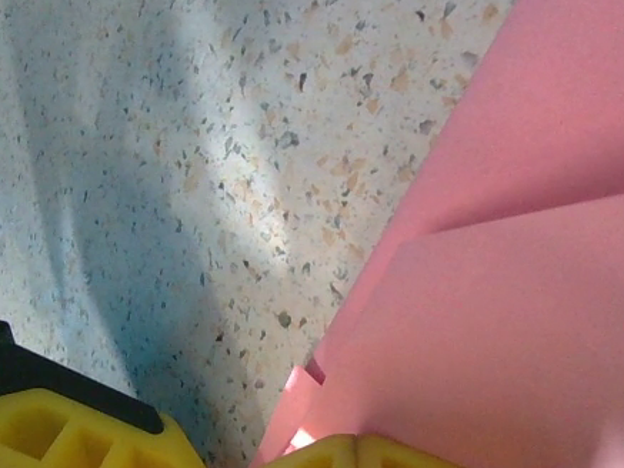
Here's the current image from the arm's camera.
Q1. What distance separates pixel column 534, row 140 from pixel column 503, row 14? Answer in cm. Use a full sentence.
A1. The distance of pixel column 534, row 140 from pixel column 503, row 14 is about 2.5cm.

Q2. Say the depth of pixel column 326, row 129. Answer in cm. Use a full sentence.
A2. Relative to the camera, pixel column 326, row 129 sits at a depth of 10.9cm.

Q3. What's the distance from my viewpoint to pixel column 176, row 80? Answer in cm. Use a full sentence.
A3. From the look of it, pixel column 176, row 80 is 15.0cm from the camera.

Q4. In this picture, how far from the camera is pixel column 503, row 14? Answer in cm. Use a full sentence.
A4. The camera sees pixel column 503, row 14 at a depth of 8.3cm.

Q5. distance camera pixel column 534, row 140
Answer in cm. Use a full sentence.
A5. Pixel column 534, row 140 lies at roughly 6.9cm from the camera.

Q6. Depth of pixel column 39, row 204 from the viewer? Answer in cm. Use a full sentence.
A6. From the look of it, pixel column 39, row 204 is 21.8cm from the camera.

